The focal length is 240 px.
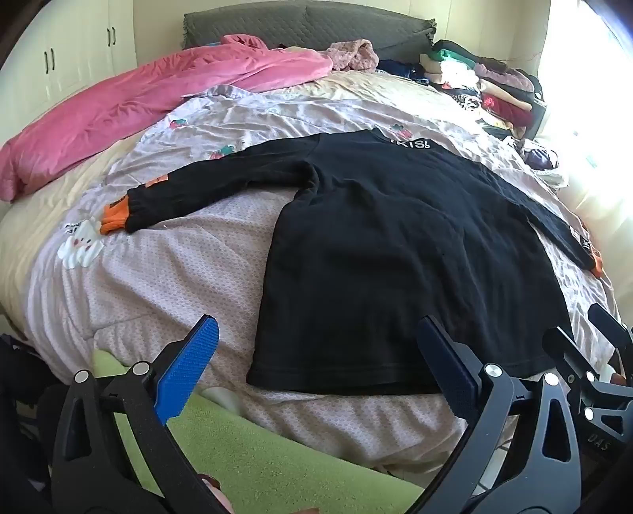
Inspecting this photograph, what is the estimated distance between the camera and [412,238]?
263 millimetres

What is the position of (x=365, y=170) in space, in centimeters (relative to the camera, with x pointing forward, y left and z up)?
(36.2, -7.8, 12.8)

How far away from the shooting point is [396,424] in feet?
0.554

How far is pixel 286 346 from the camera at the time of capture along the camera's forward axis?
185mm

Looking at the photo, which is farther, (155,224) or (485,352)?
(155,224)

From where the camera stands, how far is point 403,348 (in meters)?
0.192

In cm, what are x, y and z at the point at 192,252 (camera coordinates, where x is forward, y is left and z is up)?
(23.5, 13.0, -0.1)

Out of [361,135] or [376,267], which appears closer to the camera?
[376,267]

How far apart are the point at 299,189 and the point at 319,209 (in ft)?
0.157

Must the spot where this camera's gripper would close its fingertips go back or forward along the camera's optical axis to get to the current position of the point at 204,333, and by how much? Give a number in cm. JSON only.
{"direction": "back", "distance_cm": 3.7}

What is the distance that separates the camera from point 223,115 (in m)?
0.501

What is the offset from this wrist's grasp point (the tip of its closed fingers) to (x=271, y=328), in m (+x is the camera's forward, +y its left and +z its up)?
(0.057, 0.036, -0.027)

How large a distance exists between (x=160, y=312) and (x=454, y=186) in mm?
455

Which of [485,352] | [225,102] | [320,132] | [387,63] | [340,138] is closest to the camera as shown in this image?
[485,352]

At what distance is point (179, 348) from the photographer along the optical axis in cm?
7.7

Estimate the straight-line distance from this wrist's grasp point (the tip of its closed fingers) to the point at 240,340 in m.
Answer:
0.096

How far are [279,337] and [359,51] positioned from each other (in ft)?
6.064

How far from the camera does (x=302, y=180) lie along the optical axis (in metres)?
0.318

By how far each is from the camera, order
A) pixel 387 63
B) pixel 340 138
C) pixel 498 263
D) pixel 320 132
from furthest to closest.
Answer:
pixel 387 63 → pixel 320 132 → pixel 340 138 → pixel 498 263

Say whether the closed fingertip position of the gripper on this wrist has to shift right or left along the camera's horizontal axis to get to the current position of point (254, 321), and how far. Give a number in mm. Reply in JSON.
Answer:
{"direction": "left", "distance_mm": 53}

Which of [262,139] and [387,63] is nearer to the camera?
[262,139]

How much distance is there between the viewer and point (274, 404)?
175mm

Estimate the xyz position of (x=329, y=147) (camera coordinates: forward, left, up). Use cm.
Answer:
(38.3, -2.2, 17.5)

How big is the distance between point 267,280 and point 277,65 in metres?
0.971

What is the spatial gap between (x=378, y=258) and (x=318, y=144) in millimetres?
249

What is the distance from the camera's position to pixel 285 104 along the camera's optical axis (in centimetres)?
52.1

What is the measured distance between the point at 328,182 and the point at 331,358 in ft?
0.740
